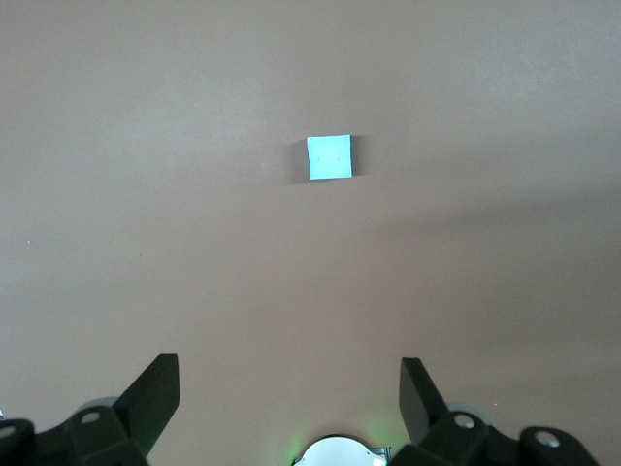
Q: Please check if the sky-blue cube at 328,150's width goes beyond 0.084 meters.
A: no
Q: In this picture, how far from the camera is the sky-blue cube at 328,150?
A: roughly 571 millimeters
